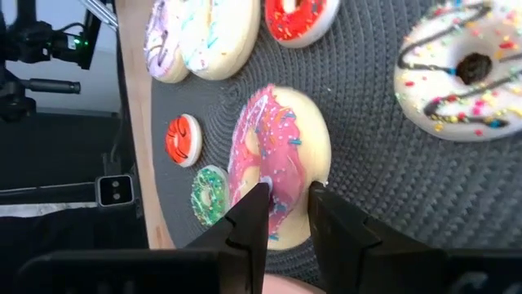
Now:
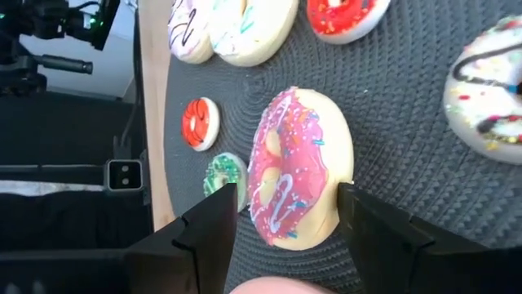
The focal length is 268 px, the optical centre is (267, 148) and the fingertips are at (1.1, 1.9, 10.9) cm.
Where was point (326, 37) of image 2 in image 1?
[286, 42]
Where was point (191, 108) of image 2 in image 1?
[173, 125]
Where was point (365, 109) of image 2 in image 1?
[331, 107]
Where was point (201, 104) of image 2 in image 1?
[182, 121]
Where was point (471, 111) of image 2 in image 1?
[417, 96]
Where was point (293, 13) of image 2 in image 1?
[255, 24]
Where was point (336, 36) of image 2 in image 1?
[294, 40]
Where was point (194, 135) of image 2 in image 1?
[178, 152]
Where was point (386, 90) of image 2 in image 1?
[347, 86]
